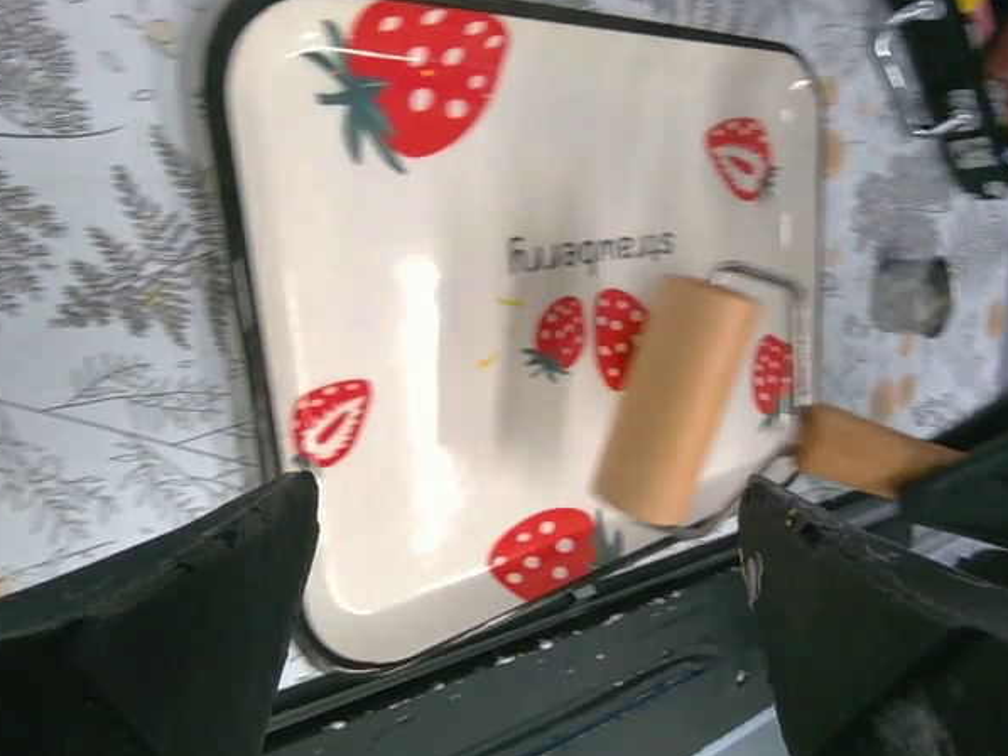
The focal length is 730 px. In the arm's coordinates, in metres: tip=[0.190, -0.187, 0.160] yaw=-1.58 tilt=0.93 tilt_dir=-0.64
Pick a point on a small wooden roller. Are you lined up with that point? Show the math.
Small wooden roller: at (689, 356)
Spot straight below the gripper: (274, 391)
Offset right in the picture ≈ 0.124 m
Offset up in the picture ≈ 0.012 m
Picture right, in the arm's axes = (cos(yaw), sin(yaw)) = (cos(-1.58), sin(-1.58)) = (-0.009, -1.000)
Picture up, in the arm's axes = (-sin(yaw), cos(yaw)) = (1.000, -0.009)
Move = offset right × picture right + offset up × picture up = 0.124 × (-0.009, -1.000) + 0.012 × (1.000, -0.009) = (0.011, -0.124) m
Goal = tip + move = (0.190, -0.187) + (0.011, -0.124) = (0.201, -0.311) m
Length of the move = √(0.011² + (-0.124)²) = 0.124 m
Lined up (within 0.02 m)? 0.124 ≥ 0.02, so no
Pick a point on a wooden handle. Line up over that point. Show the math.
Wooden handle: at (853, 453)
Spot straight below the gripper: (274, 391)
Offset right in the picture ≈ 0.173 m
Offset up in the picture ≈ -0.024 m
Picture right, in the arm's axes = (cos(yaw), sin(yaw)) = (cos(-1.58), sin(-1.58)) = (-0.009, -1.000)
Picture up, in the arm's axes = (-sin(yaw), cos(yaw)) = (1.000, -0.009)
Move = offset right × picture right + offset up × picture up = 0.173 × (-0.009, -1.000) + (-0.024) × (1.000, -0.009) = (-0.026, -0.173) m
Goal = tip + move = (0.190, -0.187) + (-0.026, -0.173) = (0.164, -0.360) m
Length of the move = √((-0.026)² + (-0.173)²) = 0.175 m
Already lined up (within 0.02 m)? 0.175 ≥ 0.02, so no
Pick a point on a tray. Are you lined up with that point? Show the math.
Tray: at (495, 157)
Spot straight below the gripper: (274, 391)
Offset right in the picture ≈ 0.100 m
Offset up in the picture ≈ 0.091 m
Picture right, in the arm's axes = (cos(yaw), sin(yaw)) = (cos(-1.58), sin(-1.58)) = (-0.009, -1.000)
Picture up, in the arm's axes = (-sin(yaw), cos(yaw)) = (1.000, -0.009)
Move = offset right × picture right + offset up × picture up = 0.100 × (-0.009, -1.000) + 0.091 × (1.000, -0.009) = (0.090, -0.101) m
Goal = tip + move = (0.190, -0.187) + (0.090, -0.101) = (0.280, -0.288) m
Length of the move = √(0.090² + (-0.101)²) = 0.135 m
Lined up (within 0.02 m)? 0.135 ≥ 0.02, so no
